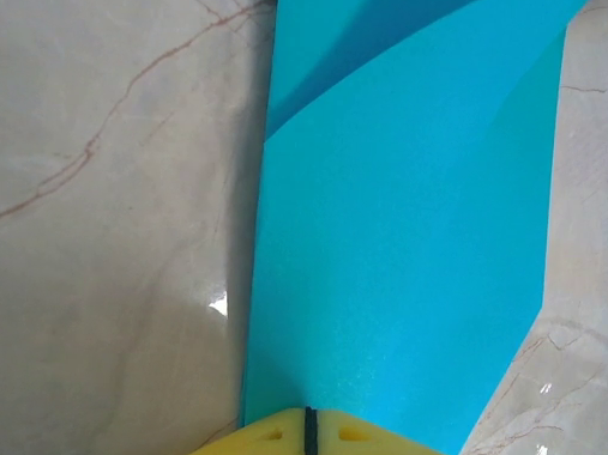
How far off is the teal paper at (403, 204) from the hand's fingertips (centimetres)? Around 5.0 centimetres to the teal paper at (403, 204).
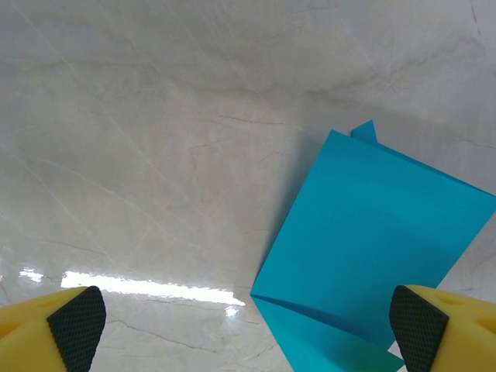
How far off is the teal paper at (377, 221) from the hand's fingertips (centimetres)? Around 9.9 centimetres to the teal paper at (377, 221).
